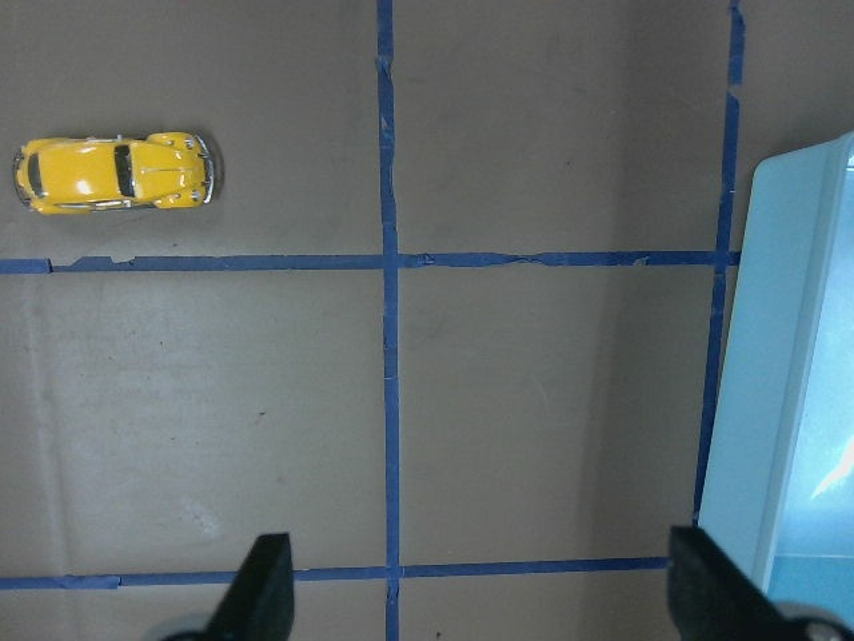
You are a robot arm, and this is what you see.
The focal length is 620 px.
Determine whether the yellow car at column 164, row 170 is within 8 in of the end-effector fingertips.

No.

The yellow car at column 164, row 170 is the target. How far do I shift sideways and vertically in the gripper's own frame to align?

Left: 7.2 in, up: 5.2 in.

